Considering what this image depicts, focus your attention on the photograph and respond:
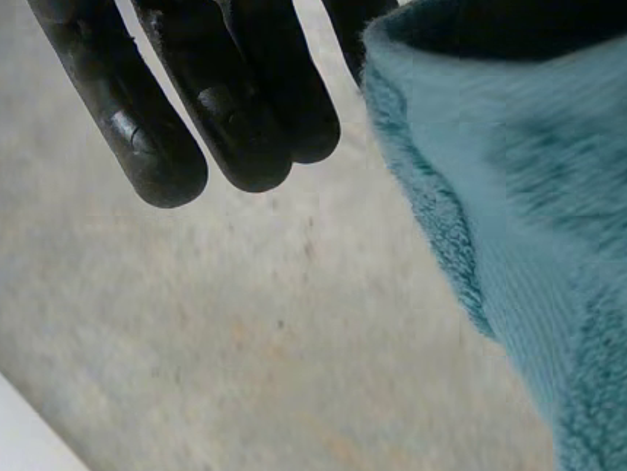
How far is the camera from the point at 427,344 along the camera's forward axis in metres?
0.697

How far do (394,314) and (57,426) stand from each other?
0.501 meters

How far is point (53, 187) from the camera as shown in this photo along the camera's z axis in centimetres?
96.1

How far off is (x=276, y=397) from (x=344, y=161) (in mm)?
329

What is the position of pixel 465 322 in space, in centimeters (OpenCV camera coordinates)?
(18.3, 10.4, 69.2)

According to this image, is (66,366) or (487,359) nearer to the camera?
(487,359)

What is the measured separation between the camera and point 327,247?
773mm

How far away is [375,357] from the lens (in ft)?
2.329

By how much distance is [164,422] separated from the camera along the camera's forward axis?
768 millimetres

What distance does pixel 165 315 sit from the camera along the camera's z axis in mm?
816

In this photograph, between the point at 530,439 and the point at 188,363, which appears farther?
the point at 188,363

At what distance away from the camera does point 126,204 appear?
90.4 centimetres

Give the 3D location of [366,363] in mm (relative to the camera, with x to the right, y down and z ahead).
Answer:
(65, 156, 711)

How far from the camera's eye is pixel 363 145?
2.641 feet

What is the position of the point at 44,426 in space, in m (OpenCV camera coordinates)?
(-0.380, 0.269, 0.827)

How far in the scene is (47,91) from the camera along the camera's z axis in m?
1.043

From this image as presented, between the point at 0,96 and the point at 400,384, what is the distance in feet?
2.997

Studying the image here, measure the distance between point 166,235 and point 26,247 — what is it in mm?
263

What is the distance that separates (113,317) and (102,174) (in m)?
0.243

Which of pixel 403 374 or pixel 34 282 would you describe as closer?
pixel 403 374

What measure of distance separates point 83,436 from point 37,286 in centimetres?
25.1
